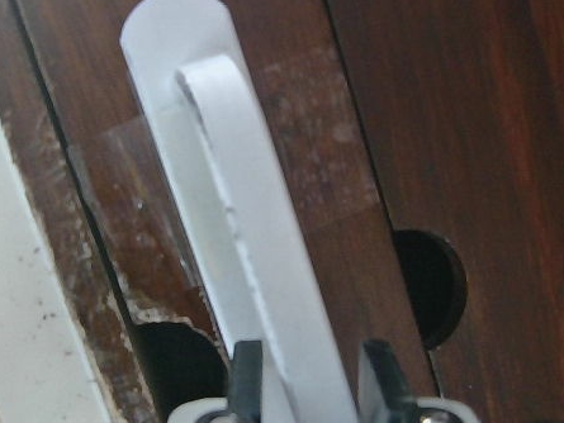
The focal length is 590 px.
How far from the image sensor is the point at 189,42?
153mm

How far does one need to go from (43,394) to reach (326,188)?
0.316ft

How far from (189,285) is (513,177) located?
104 millimetres

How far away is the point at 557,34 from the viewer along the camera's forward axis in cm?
18.4

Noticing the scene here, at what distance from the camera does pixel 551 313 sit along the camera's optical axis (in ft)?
0.623

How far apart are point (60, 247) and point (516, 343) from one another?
0.140 m

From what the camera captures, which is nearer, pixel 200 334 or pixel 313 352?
pixel 313 352

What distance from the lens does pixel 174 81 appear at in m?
0.151

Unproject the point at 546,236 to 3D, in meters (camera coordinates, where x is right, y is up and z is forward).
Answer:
(0.083, -0.008, 0.188)

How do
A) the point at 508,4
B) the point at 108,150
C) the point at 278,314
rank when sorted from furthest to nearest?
the point at 508,4, the point at 108,150, the point at 278,314

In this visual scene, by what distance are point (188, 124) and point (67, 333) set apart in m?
0.066

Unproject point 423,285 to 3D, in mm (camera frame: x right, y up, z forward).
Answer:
(43, -22, 180)

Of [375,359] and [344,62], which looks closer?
[375,359]

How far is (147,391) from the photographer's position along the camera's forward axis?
0.160 meters

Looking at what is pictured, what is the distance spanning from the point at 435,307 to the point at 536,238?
3.9 centimetres

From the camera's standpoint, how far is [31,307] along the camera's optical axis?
0.157 m

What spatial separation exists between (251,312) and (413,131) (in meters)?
0.071

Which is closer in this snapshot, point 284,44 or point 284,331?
point 284,331

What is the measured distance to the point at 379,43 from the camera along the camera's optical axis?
0.562 feet

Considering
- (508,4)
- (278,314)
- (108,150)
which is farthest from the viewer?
(508,4)

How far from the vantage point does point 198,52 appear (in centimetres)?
15.3

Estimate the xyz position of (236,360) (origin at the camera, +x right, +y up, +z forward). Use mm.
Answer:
(-11, -34, 136)

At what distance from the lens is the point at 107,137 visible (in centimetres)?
15.3
